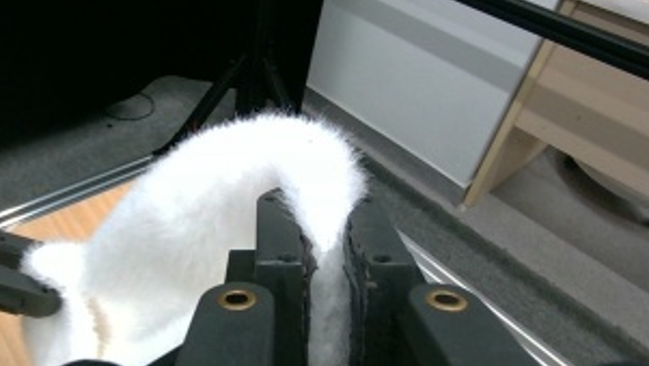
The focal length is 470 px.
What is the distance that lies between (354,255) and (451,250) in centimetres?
137.0

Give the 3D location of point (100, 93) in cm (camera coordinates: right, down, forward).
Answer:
(-77.0, -30.9, 154.4)

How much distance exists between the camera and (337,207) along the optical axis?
4.03 inches

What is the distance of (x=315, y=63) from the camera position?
1.778 meters

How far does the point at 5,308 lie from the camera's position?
0.671 ft

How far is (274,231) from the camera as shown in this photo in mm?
90

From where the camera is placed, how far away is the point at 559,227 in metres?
1.552

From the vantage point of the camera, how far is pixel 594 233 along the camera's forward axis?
61.23 inches

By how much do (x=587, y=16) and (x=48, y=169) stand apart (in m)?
1.521

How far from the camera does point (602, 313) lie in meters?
1.310

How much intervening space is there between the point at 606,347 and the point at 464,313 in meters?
1.401

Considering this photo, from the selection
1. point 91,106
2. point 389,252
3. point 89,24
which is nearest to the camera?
point 389,252

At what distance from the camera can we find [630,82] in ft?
3.728

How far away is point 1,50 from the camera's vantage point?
3.990ft

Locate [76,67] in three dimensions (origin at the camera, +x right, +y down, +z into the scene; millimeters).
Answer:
(-787, -368, 1420)

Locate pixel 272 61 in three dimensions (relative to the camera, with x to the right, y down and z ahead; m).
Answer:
(-0.167, -0.386, 1.489)

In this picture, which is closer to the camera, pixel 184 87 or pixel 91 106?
pixel 91 106

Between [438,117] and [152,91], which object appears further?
[152,91]

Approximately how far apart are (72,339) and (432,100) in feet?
4.573

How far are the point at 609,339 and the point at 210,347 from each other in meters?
1.446

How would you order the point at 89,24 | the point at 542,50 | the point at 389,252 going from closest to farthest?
the point at 389,252, the point at 542,50, the point at 89,24

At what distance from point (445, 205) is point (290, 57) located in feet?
2.230

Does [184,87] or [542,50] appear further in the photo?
[184,87]
